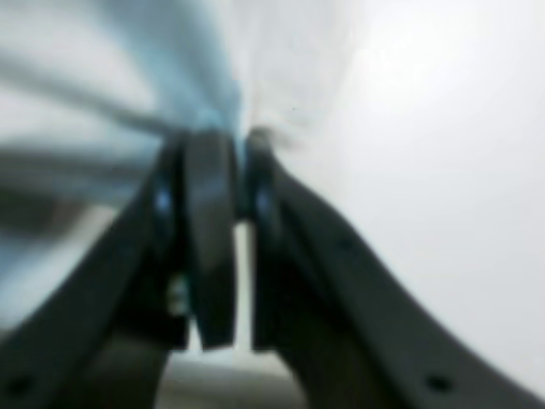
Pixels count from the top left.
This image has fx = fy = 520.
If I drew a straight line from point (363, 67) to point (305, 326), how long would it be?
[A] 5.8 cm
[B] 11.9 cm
B
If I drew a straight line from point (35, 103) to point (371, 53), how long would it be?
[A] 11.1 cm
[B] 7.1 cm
A
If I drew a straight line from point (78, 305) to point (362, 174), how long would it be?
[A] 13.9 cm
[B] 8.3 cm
A
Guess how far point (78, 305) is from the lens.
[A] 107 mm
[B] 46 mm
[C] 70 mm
C
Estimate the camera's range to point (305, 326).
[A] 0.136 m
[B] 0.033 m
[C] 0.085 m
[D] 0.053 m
C
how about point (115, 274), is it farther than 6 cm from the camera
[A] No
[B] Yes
B
